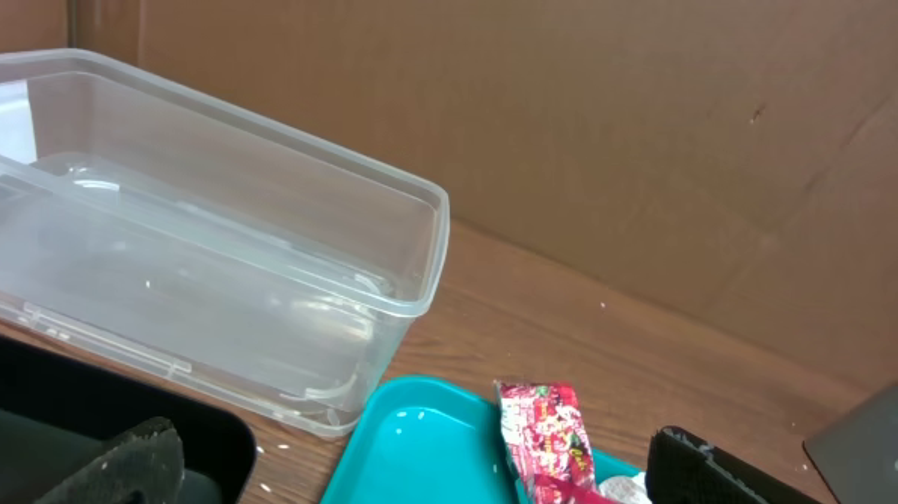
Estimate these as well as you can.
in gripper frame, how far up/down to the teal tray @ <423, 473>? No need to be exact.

Down: 6 inches.

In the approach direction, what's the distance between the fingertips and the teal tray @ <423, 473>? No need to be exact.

Roughly 5 inches.

